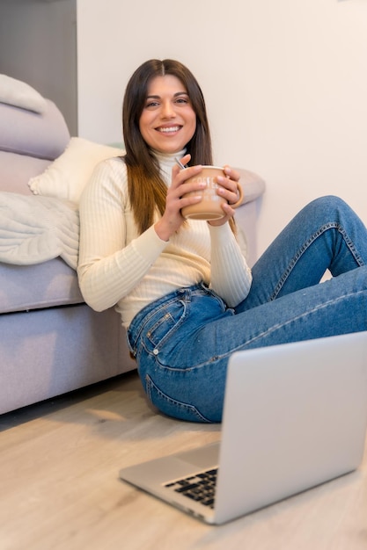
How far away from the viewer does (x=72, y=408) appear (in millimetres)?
1412

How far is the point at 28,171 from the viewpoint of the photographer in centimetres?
177

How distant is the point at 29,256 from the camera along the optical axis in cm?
121

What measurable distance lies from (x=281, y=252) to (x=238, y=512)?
2.33ft

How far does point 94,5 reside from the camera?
2.52m

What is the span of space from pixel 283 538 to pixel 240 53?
1852 mm

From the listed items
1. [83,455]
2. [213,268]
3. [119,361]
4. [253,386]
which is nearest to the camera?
[253,386]

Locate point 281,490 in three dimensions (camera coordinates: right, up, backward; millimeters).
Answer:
(135, -299, -862)

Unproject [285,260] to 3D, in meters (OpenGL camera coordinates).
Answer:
(0.23, 0.03, -1.39)

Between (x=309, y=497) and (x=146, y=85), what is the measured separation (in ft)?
3.02

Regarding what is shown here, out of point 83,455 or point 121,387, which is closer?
point 83,455

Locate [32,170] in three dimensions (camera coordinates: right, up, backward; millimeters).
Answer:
(-435, 302, -1791)

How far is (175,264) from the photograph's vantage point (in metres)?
1.33

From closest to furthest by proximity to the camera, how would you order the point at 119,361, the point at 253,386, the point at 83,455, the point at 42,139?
the point at 253,386
the point at 83,455
the point at 119,361
the point at 42,139

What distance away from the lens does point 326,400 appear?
877 millimetres

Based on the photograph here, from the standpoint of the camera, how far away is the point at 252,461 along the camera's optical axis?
786mm

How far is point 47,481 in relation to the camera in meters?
0.97

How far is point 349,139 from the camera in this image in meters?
2.08

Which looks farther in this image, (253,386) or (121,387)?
(121,387)

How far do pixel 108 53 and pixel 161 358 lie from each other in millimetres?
1702

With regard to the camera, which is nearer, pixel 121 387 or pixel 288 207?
pixel 121 387

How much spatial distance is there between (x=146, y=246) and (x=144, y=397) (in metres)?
0.48

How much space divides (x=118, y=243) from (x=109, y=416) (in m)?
0.38
